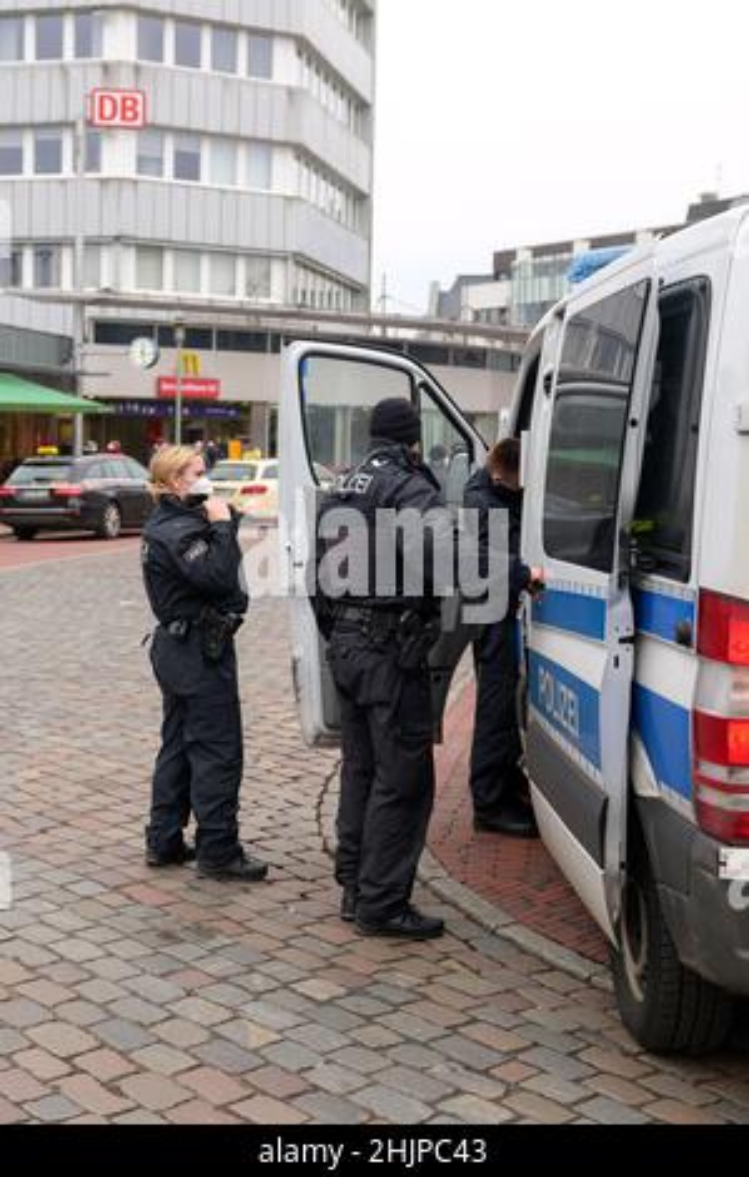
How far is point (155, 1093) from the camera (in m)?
3.873
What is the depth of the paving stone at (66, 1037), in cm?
421.9
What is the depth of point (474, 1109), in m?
3.795
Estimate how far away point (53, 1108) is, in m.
3.754
